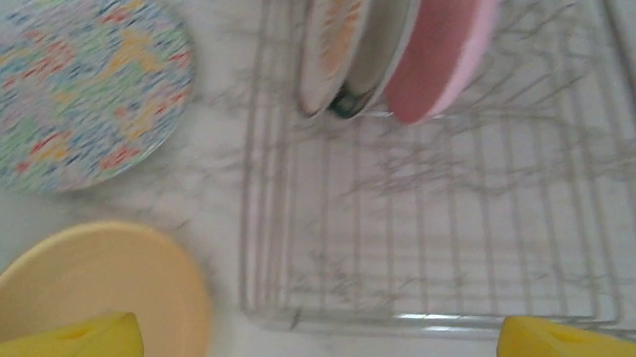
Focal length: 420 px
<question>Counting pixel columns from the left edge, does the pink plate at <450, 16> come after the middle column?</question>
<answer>yes</answer>
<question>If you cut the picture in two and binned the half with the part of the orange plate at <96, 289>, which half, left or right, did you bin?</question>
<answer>left</answer>
